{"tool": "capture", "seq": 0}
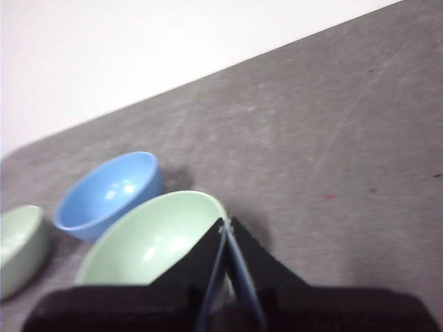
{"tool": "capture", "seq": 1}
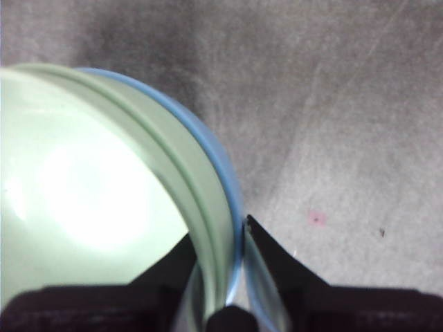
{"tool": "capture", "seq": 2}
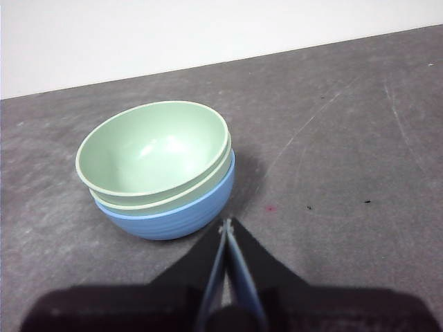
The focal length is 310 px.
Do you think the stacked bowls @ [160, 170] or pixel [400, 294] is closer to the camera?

Pixel [400, 294]

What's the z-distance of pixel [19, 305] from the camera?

26.4 centimeters

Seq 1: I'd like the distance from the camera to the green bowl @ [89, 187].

15.5 centimeters

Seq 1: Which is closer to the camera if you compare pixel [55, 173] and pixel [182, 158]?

Pixel [182, 158]

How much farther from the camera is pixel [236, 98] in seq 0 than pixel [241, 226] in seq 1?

46.0 centimeters

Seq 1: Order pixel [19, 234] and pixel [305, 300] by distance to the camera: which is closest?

Pixel [305, 300]

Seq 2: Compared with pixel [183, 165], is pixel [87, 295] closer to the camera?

Yes

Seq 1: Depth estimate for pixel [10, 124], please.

13.5 centimeters

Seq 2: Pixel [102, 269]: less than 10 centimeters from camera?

No

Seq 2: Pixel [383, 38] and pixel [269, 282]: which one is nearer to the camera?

Pixel [269, 282]

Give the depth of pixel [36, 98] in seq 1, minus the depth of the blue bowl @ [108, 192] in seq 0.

-31.3 centimeters

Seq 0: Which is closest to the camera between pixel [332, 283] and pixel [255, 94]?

Pixel [332, 283]

